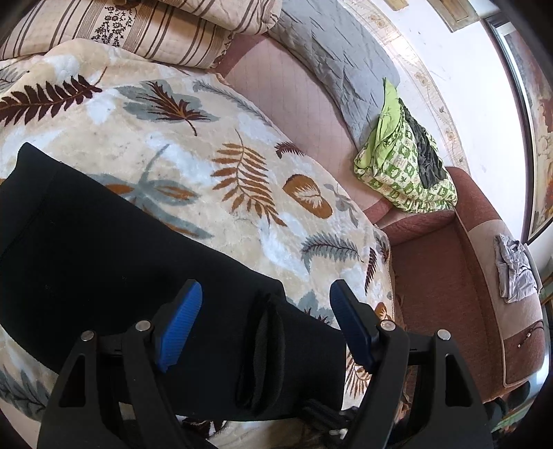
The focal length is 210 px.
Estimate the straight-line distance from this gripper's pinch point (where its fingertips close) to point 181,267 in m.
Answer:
0.075

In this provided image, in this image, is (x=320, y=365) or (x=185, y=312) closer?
(x=185, y=312)

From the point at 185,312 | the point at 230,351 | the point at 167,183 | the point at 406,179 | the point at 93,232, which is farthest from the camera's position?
the point at 406,179

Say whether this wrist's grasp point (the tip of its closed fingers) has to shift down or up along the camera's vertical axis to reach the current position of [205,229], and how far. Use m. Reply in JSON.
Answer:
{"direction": "up", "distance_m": 0.031}

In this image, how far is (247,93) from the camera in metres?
0.504

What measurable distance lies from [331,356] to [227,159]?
0.307 meters

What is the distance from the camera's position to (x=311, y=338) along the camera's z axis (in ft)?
0.691

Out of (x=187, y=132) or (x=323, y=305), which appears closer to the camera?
(x=187, y=132)

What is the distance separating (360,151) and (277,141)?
0.279 metres

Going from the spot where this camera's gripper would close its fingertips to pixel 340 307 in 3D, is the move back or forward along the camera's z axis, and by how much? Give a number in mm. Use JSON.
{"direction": "back", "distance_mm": 35}

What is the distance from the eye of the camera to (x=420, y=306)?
0.539 m

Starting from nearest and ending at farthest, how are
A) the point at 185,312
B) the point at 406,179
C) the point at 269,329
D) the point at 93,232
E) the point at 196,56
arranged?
the point at 185,312 < the point at 93,232 < the point at 269,329 < the point at 196,56 < the point at 406,179

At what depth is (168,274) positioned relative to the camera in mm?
152

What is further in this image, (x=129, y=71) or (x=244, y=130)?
(x=244, y=130)

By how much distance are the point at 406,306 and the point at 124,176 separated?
815 mm

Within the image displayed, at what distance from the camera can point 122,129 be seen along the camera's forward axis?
7.12 inches

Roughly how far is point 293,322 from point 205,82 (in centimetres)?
45.1

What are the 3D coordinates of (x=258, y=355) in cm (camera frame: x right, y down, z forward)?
(-0.6, 11.2, 16.0)

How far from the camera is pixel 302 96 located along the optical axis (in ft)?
1.657

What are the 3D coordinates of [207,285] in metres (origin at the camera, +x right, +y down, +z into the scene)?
(-0.050, 0.051, 0.172)

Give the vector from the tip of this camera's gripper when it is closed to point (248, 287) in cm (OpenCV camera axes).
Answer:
(-1.6, 2.6, 7.2)

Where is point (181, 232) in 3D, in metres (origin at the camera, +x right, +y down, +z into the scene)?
(-0.081, 0.007, 0.196)

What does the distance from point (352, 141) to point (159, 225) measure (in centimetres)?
58.0

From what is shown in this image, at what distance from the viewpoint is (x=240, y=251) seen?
238mm

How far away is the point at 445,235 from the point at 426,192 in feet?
0.808

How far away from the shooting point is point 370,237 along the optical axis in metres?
0.609

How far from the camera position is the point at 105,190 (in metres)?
0.137
